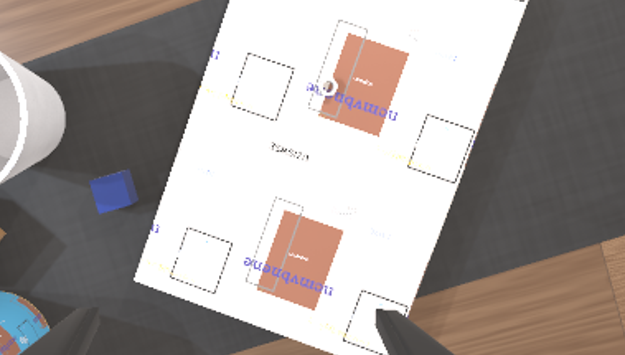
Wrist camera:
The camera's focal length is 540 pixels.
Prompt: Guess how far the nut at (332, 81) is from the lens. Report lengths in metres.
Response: 0.305 metres.

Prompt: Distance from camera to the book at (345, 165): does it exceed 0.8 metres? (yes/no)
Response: No.

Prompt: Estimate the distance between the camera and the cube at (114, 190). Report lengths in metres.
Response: 0.308 metres.

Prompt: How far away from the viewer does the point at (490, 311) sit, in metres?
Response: 0.363 metres.

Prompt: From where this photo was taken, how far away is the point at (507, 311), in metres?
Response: 0.364 metres.

